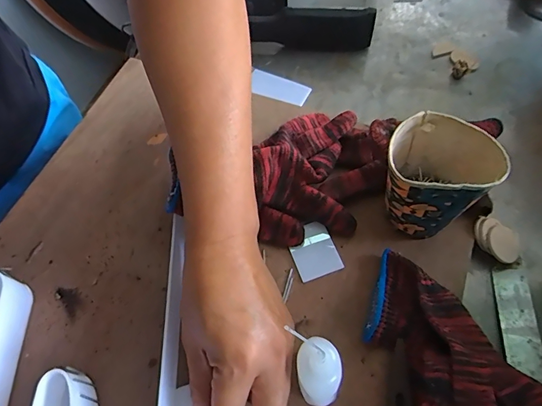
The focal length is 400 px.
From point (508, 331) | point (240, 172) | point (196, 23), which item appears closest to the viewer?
point (196, 23)

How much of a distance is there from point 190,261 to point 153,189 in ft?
0.451

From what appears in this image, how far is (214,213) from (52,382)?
16.5cm

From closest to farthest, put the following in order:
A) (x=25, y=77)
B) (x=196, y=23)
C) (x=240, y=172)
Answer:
1. (x=196, y=23)
2. (x=240, y=172)
3. (x=25, y=77)

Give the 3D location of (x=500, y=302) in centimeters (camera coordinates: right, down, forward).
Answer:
(19.7, 8.5, 34.5)

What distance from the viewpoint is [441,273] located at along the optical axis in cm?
34.7

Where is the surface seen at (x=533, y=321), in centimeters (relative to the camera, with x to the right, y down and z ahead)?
(21.5, 9.7, 32.9)

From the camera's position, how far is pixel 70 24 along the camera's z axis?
117.5 cm

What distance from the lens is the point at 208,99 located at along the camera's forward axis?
0.910 ft

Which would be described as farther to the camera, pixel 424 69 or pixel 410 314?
pixel 424 69

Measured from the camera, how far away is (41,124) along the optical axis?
0.461m

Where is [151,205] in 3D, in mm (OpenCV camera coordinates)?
(-117, 2, 395)

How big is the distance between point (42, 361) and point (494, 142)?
39.2 centimetres

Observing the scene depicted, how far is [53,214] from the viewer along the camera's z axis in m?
0.396

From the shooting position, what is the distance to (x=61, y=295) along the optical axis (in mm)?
358

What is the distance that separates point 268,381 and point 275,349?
2.1 centimetres

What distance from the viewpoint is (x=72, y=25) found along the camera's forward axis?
3.872ft

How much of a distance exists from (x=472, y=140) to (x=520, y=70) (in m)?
0.253

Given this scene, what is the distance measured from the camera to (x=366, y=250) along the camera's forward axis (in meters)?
0.360

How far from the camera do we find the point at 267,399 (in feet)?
0.870

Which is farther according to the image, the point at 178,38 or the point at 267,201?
the point at 267,201

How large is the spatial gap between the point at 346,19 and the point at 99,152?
0.311 metres
